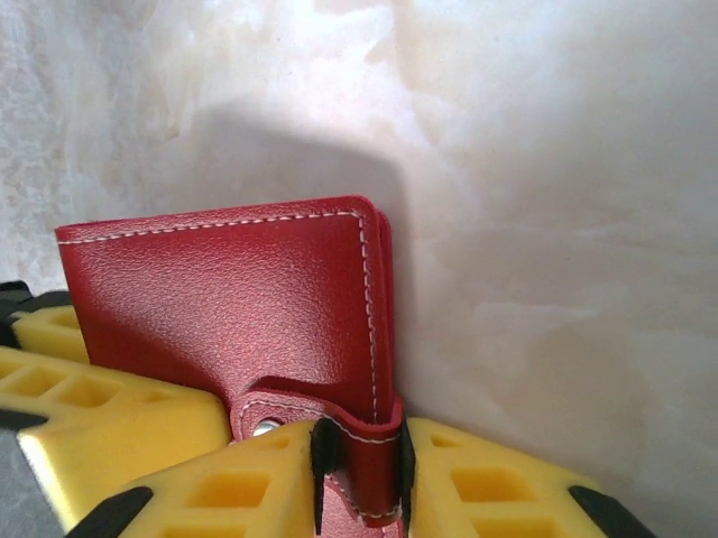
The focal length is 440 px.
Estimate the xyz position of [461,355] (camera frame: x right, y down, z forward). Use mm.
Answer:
(20, 16, 86)

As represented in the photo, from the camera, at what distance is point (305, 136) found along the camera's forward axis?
0.107 m

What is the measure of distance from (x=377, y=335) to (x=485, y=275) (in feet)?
0.076

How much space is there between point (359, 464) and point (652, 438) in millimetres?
50

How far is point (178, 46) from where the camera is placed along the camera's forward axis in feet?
0.463

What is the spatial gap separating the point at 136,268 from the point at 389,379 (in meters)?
0.061

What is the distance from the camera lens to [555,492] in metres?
0.061

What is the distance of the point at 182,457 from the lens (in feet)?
0.329

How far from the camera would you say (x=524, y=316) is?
0.249 ft

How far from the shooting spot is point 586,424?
71 mm

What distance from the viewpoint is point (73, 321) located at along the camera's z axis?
129 mm

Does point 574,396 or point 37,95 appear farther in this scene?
point 37,95

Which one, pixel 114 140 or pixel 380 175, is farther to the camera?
pixel 114 140

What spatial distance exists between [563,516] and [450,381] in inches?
1.36

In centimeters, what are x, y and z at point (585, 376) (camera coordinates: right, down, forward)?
(3.6, 1.6, 7.0)

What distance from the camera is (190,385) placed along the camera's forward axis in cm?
10.5

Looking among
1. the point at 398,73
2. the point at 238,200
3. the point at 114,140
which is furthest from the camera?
the point at 114,140

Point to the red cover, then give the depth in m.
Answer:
[224,303], 0.096 m
